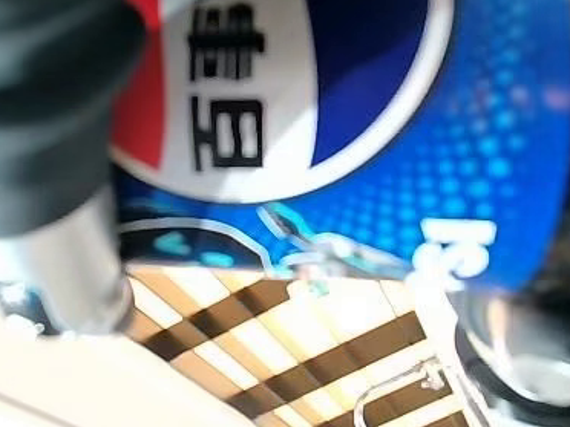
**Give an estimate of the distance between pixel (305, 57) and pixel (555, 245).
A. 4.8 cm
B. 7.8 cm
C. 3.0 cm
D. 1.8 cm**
A.

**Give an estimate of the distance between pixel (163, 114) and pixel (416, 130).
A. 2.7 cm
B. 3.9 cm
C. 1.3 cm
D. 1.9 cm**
B.

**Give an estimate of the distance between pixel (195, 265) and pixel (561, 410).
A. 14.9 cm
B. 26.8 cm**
A.

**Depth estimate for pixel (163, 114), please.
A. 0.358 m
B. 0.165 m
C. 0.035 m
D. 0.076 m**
D.

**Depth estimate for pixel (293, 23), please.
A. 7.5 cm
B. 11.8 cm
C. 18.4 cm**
A.

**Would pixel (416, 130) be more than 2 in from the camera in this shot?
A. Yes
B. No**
A.

